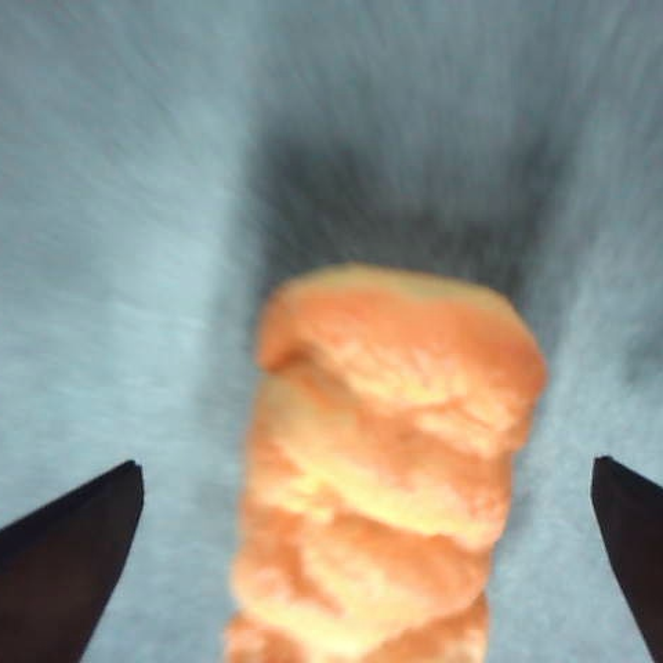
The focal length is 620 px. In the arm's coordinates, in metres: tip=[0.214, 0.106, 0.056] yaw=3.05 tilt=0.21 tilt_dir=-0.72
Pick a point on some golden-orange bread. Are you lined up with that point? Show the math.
Golden-orange bread: pixel (384, 457)
Where the gripper would land: (372, 479)
Error right in the picture ≈ 0.003 m
Error up in the picture ≈ 0.005 m
Picture right, in the arm's axes = (cos(yaw), sin(yaw)) = (cos(3.05), sin(3.05)) = (-0.996, 0.091)
Picture up, in the arm's axes = (-sin(yaw), cos(yaw)) = (-0.091, -0.996)
Move = error right × picture right + error up × picture up = 0.003 × (-0.996, 0.091) + 0.005 × (-0.091, -0.996) = (-0.003, -0.005) m
Goal = tip + move = (0.214, 0.106) + (-0.003, -0.005) = (0.211, 0.101) m
Distance to move = √((-0.003)² + (-0.005)²) = 0.006 m
Lined up (within 0.02 m)? 0.006 < 0.02, so yes
